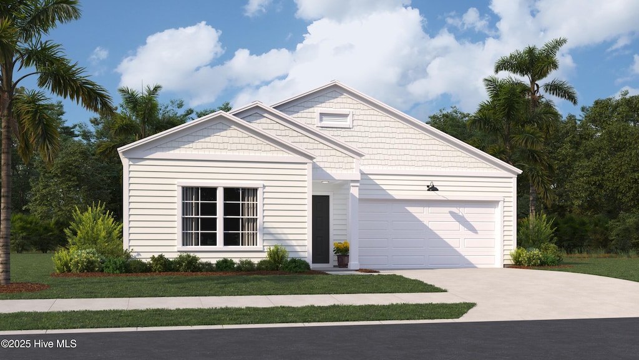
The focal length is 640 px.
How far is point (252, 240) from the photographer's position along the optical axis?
18.7 meters

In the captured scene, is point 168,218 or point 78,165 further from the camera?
point 78,165

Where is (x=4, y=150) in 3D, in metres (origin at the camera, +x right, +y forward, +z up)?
(-7.13, 14.51, 0.67)

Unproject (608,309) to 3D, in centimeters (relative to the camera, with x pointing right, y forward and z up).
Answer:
(557, 1236, -248)

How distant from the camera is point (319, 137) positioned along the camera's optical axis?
798 inches

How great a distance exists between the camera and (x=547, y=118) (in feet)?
90.7

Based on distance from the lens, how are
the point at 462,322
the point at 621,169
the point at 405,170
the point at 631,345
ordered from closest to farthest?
the point at 631,345 < the point at 462,322 < the point at 405,170 < the point at 621,169

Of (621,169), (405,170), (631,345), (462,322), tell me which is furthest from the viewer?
(621,169)

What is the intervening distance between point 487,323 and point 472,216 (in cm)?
1237

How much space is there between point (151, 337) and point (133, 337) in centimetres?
25

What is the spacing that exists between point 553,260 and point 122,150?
1488 centimetres

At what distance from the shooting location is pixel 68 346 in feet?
27.2

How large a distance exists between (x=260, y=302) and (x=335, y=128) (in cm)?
1124

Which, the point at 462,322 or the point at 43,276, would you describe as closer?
the point at 462,322

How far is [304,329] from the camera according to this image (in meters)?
9.78

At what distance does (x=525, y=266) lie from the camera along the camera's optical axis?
22188 millimetres

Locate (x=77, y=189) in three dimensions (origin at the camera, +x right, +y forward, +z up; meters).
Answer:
(-15.14, 40.16, -0.61)

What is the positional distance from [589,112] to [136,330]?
1831 inches

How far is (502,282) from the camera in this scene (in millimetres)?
16703

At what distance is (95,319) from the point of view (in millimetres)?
10281

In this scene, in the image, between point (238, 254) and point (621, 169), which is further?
point (621, 169)

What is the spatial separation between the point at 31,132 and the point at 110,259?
4.43 m

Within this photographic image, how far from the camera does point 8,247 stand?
1486 centimetres
